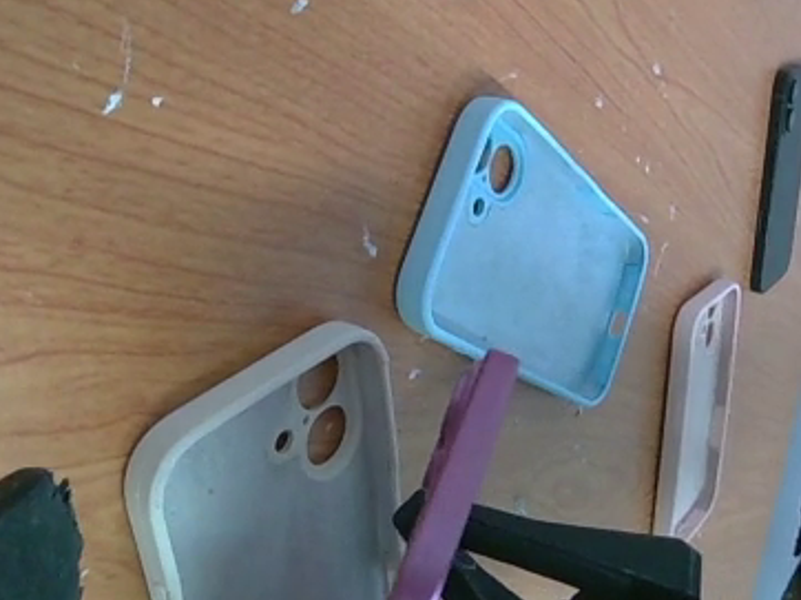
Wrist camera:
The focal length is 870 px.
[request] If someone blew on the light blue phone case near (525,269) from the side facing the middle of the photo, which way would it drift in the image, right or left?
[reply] right
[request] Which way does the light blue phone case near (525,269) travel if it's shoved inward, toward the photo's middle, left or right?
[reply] left
